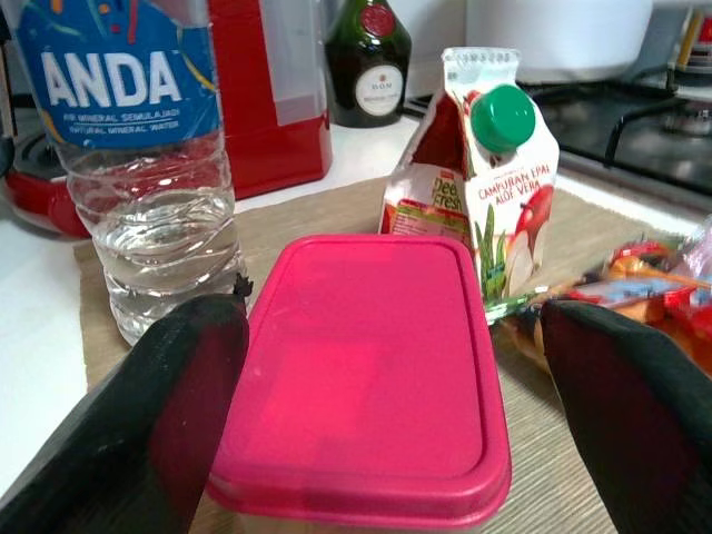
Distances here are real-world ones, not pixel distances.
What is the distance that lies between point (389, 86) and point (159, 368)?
473mm

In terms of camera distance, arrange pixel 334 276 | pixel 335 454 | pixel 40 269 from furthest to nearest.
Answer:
pixel 40 269 > pixel 334 276 > pixel 335 454

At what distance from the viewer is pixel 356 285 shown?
147mm

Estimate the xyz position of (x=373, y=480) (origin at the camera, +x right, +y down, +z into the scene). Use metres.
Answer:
(0.002, 0.042, 0.088)

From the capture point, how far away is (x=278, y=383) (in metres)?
0.111

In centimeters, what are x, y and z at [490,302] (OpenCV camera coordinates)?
(5.8, 1.6, 20.5)

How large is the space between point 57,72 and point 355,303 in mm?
113

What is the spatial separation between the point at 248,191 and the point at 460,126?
0.216 m

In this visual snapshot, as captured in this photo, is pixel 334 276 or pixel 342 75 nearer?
pixel 334 276

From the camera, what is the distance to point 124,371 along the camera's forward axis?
65 mm

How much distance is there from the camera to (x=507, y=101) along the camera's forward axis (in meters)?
0.190

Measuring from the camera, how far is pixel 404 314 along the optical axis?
0.134 meters

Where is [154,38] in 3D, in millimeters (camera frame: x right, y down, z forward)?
(-64, -71, 138)

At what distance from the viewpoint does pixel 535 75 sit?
46.3cm

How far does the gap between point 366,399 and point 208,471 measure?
0.039 metres

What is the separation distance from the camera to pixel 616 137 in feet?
1.162

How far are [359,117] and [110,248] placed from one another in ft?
1.226

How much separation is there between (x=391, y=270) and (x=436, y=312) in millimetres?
26

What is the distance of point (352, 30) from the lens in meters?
0.460

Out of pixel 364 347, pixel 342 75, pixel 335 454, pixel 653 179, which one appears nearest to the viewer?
pixel 335 454

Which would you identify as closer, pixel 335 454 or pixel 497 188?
pixel 335 454

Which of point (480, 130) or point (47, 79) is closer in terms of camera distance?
point (47, 79)

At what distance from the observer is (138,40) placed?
136 mm
